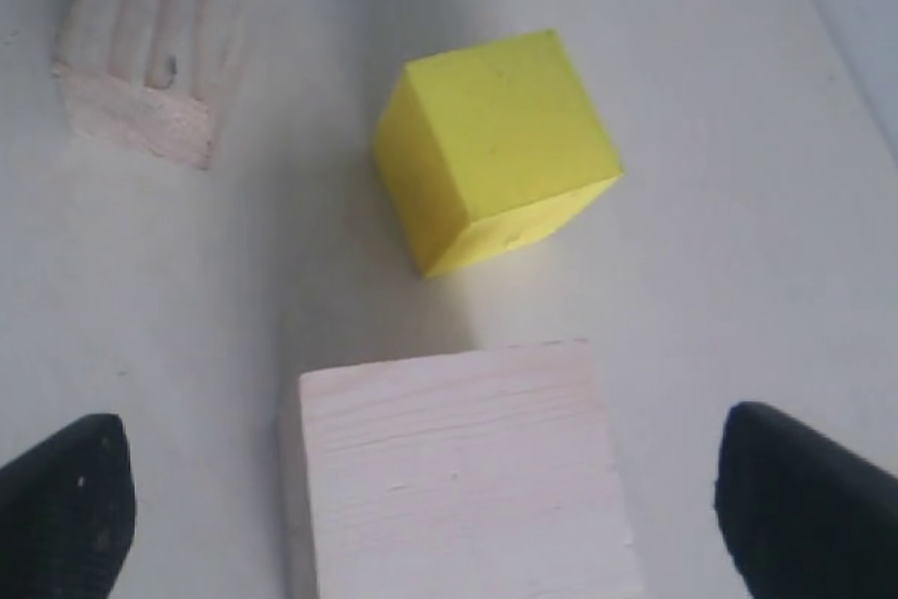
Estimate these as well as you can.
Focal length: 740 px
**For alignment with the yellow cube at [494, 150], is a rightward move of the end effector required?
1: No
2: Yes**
2

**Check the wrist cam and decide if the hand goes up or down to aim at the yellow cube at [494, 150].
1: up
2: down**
1

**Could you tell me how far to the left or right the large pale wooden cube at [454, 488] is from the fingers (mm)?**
right by 8 mm

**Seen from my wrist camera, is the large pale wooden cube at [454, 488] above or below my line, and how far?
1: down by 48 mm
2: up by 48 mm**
1

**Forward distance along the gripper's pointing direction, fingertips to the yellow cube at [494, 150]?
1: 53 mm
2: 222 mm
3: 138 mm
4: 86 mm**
3

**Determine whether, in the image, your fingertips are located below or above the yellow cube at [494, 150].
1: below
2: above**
1

